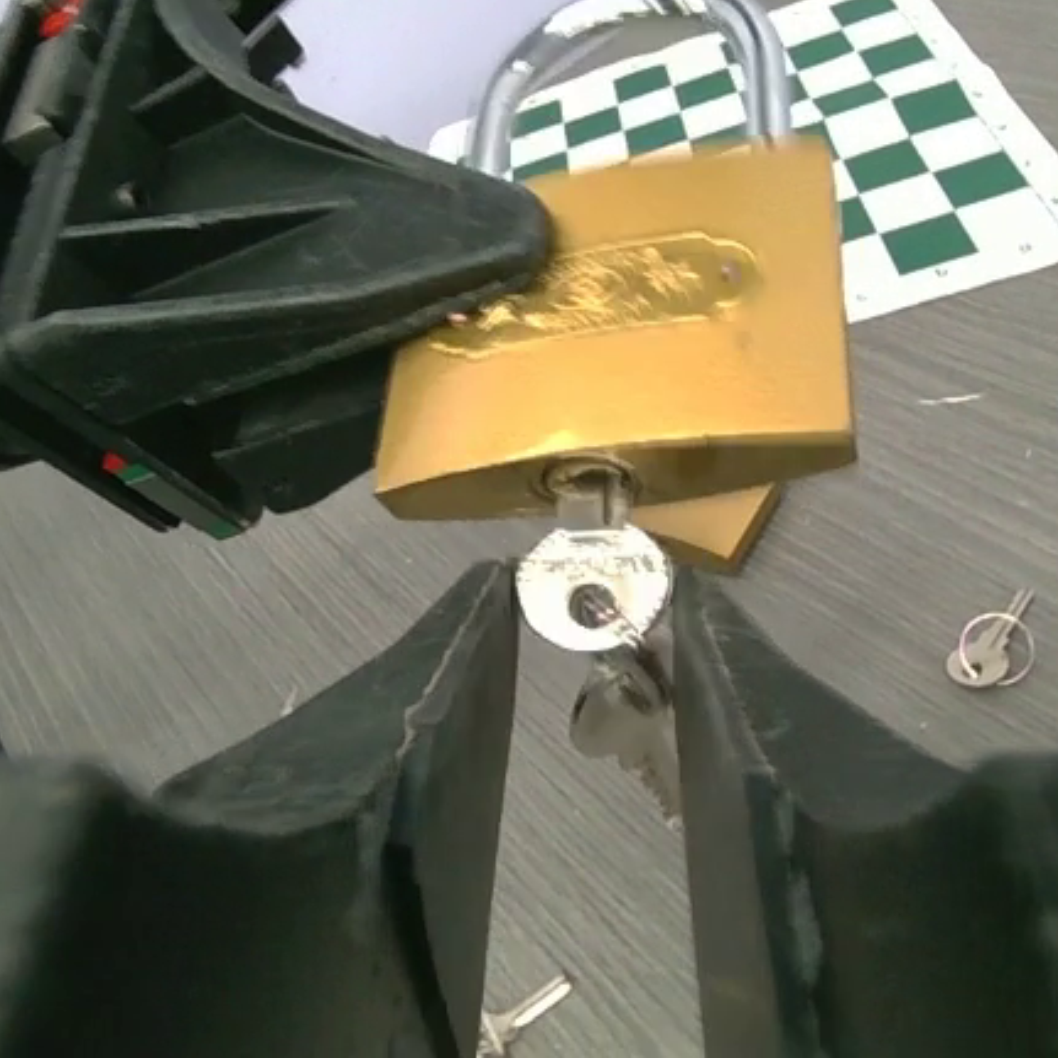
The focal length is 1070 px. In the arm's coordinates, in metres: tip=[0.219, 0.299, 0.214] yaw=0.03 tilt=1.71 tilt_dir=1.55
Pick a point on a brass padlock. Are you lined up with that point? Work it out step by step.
Brass padlock: pixel (659, 364)
Spot straight below the gripper: (588, 592)
Error right in the image ≈ 0.018 m
Error up in the image ≈ 0.012 m
Image right, in the arm's axes = (cos(yaw), sin(yaw)) = (cos(0.03), sin(0.03)) = (1.000, 0.030)
Image up, in the arm's axes = (-sin(yaw), cos(yaw)) = (-0.030, 1.000)
Move = error right × image right + error up × image up = 0.018 × (1.000, 0.030) + 0.012 × (-0.030, 1.000) = (0.018, 0.013) m
Target = tip + move = (0.219, 0.299) + (0.018, 0.013) = (0.237, 0.312) m
Distance to move = √(0.018² + 0.013²) = 0.022 m
Lined up (within 0.02 m)? 0.022 ≥ 0.02, so no
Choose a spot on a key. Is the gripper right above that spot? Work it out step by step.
Key: pixel (529, 1007)
Spot straight below the gripper: (588, 592)
Error right in the image ≈ -0.086 m
Error up in the image ≈ 0.025 m (measured parallel to the ground, though from here the point appears below the landing spot)
Image right, in the arm's axes = (cos(yaw), sin(yaw)) = (cos(0.03), sin(0.03)) = (1.000, 0.030)
Image up, in the arm's axes = (-sin(yaw), cos(yaw)) = (-0.030, 1.000)
Move = error right × image right + error up × image up = -0.086 × (1.000, 0.030) + 0.025 × (-0.030, 1.000) = (-0.087, 0.022) m
Target = tip + move = (0.219, 0.299) + (-0.087, 0.022) = (0.132, 0.321) m
Distance to move = √((-0.087)² + 0.022²) = 0.090 m
Lined up (within 0.02 m)? 0.090 ≥ 0.02, so no
